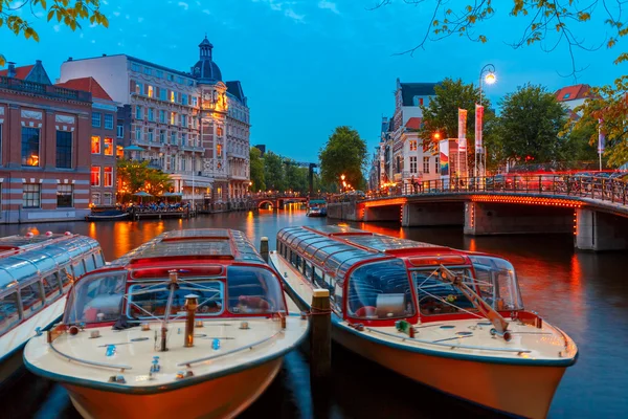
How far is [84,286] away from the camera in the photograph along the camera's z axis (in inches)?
379

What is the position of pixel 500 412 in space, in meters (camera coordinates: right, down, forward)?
(2.97, 3.22, 8.97)

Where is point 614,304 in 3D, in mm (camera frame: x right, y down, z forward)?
(9806, 3087, 18406)

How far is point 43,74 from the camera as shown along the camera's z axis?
216 ft

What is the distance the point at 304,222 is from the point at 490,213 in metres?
26.7

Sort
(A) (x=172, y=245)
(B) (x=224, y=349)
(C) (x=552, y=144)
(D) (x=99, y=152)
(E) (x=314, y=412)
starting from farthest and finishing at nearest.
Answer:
(D) (x=99, y=152) → (C) (x=552, y=144) → (A) (x=172, y=245) → (E) (x=314, y=412) → (B) (x=224, y=349)

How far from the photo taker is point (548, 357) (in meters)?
8.33

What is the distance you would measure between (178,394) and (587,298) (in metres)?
16.7

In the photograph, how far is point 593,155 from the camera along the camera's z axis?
6744cm

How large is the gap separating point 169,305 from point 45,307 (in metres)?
5.01

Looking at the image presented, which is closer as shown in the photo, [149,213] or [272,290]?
[272,290]

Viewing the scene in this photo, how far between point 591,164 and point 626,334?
134 ft

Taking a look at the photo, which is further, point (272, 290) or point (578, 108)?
point (578, 108)

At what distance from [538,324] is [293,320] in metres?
4.34

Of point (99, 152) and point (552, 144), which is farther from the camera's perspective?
point (99, 152)

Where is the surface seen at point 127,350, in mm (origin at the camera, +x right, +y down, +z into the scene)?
(-2693, 2029, 8141)

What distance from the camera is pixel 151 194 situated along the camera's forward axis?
248ft

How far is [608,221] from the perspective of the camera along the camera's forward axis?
31.8m

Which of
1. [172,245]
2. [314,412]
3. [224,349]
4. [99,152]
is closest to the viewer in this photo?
[224,349]

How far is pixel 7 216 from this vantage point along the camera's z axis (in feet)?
183

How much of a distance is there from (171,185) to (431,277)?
72.6 m

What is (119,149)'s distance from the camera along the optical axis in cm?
7612

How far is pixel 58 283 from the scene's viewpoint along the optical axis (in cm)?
1402
